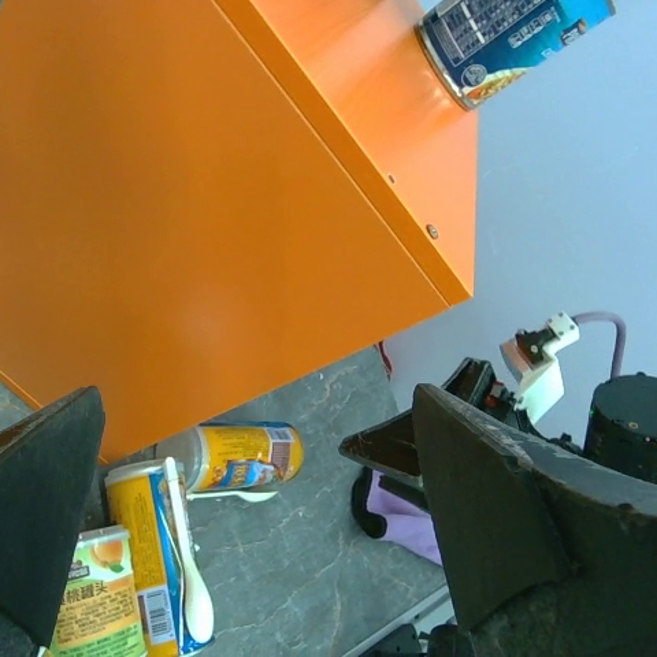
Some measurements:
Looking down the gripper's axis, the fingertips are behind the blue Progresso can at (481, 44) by 13 in.
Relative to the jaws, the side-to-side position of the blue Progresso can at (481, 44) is 6 in right.
